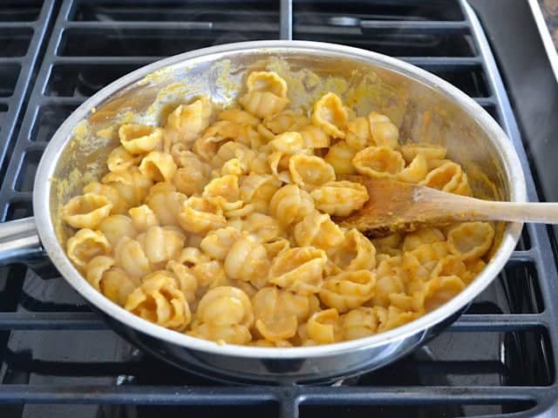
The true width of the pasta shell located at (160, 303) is 24 millimetres.
